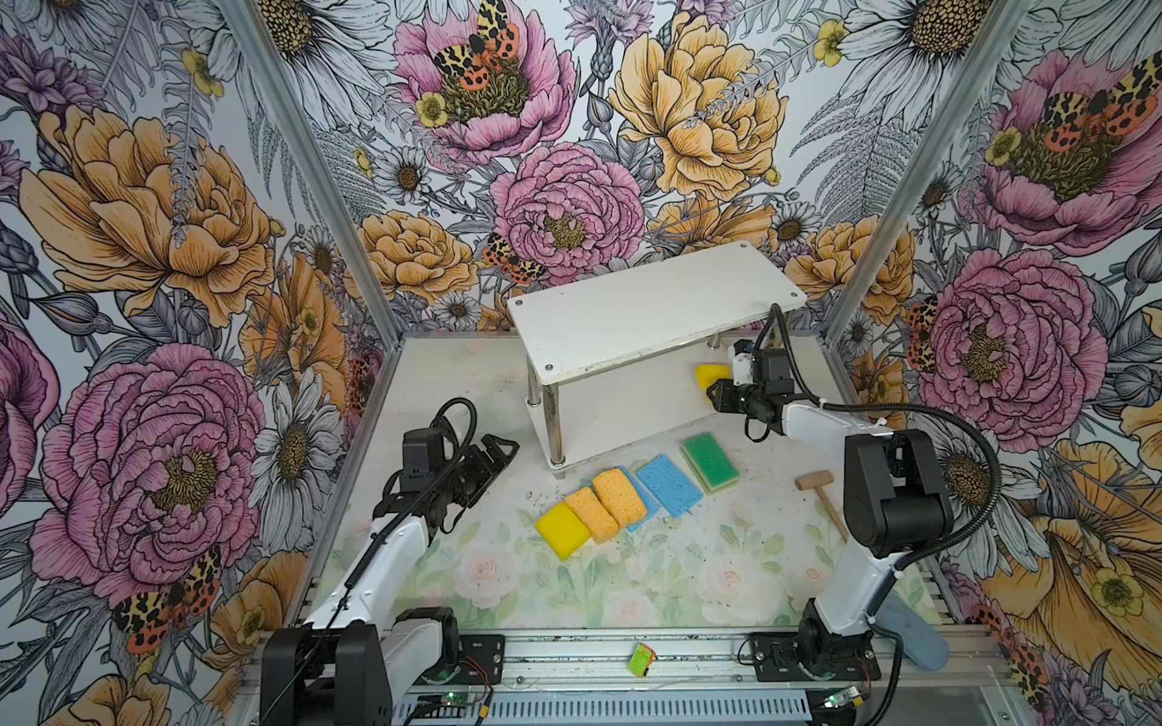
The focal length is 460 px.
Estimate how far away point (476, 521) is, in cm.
91.0
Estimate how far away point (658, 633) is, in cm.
79.0
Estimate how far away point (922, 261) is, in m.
0.95
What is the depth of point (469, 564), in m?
0.86
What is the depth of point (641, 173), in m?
0.96
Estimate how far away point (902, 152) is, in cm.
92.7
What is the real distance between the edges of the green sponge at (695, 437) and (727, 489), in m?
0.12
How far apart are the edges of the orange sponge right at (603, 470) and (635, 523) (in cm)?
11.8
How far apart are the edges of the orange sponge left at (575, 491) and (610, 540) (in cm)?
11.5
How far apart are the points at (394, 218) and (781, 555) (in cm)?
107.1
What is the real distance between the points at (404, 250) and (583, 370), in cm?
64.6
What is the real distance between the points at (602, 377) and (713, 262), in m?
0.36
